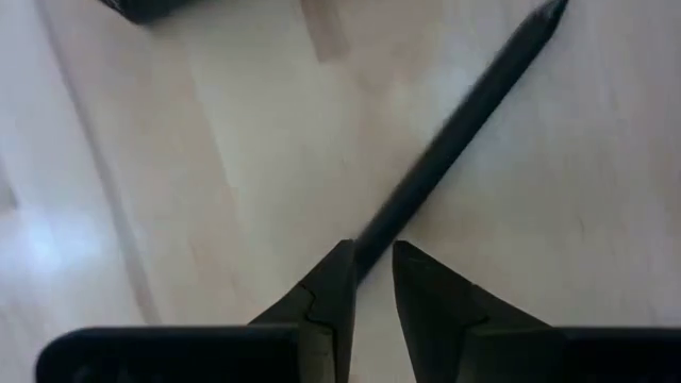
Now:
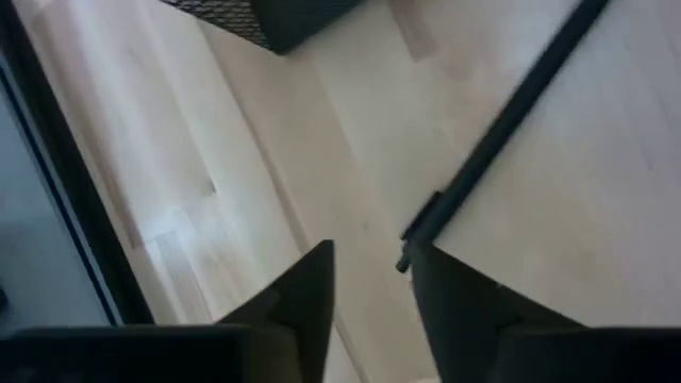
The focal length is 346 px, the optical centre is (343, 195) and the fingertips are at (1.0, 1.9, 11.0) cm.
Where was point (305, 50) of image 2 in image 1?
[172, 23]
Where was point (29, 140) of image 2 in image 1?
out of view
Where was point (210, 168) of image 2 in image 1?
[13, 174]
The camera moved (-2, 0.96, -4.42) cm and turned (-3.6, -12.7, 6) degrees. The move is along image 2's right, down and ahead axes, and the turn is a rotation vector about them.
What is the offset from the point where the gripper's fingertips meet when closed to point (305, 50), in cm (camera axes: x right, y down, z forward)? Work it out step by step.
Match in image 1: (172, 23)
Lens distortion: small
With the camera's turn undone = (172, 23) rotated by (3.6, 12.7, -6) degrees = (239, 25)
Shift in x = 239 - 305 = -66 px
Pixels from centre = 239 - 343 = -104 px
Depth = (focal length · move right - pixels from centre · move ahead) / shift = (346 · (-2) - (-104) · (-4.42)) / (-66) = (-692 - 459.68) / (-66) = -1151.68 / (-66) = 17.4 cm
Right of the camera = (x - centre x) · depth / focal length = (305 - 343) · 17.4 / 346 = -1.9 cm
Down from the camera = (y - centre y) · depth / focal length = (50 - 195) · 17.4 / 346 = -7.3 cm
From the fingertips = (right, down, depth) - fingertips = (-1.9, -7.3, 17.4) - (1.0, 1.9, 11.0) = (-2.9, -9.2, 6.4) cm
Would the fingertips close on that exact spot? no
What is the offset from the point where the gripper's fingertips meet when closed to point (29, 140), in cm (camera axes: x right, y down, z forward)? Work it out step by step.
Match in image 1: out of view, so can't triangulate
Depth ≈ 23.3 cm
Right of the camera ≈ -21.5 cm
Down from the camera ≈ -3.7 cm
From the fingertips = (right, down, depth) - fingertips = (-21.5, -3.7, 23.3) - (1.0, 1.9, 11.0) = (-22.5, -5.6, 12.3) cm
Would the fingertips close on that exact spot? no
